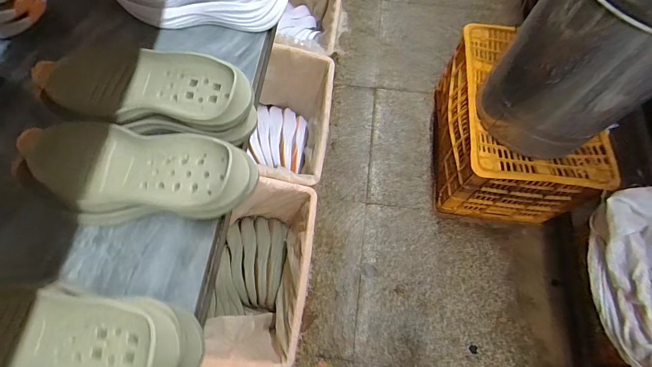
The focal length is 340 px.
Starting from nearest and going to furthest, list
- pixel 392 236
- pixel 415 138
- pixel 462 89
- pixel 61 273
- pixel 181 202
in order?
pixel 181 202 → pixel 61 273 → pixel 462 89 → pixel 392 236 → pixel 415 138

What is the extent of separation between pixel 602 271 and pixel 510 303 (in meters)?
0.419

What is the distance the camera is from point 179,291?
416 millimetres

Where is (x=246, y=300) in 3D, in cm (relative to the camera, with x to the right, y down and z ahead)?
(-25.8, 37.7, 108.9)

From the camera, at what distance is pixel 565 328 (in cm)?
122.3

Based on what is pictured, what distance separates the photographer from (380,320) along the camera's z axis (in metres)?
1.304

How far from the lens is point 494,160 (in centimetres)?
112.6

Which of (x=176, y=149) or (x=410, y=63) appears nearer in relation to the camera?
(x=176, y=149)

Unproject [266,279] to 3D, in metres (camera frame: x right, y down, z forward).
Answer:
(-0.196, 0.313, 1.103)

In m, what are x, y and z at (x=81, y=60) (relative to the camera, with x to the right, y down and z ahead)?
(-0.357, -0.179, 0.491)

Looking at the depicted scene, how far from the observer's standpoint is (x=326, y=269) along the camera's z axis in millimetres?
1356

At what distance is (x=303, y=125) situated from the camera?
1.351 meters

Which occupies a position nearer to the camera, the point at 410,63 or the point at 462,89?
the point at 462,89

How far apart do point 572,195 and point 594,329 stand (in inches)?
17.14

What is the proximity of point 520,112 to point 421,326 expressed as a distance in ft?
2.762

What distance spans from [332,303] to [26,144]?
110.3 centimetres

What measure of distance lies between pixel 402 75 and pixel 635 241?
45.48 inches

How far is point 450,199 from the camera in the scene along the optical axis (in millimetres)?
1331

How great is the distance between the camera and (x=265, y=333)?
3.380ft

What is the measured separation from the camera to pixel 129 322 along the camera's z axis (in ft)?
1.076

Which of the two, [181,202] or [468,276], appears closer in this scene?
[181,202]

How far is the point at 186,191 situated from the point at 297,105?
103.3 cm

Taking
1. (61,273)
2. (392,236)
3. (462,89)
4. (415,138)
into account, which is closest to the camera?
(61,273)
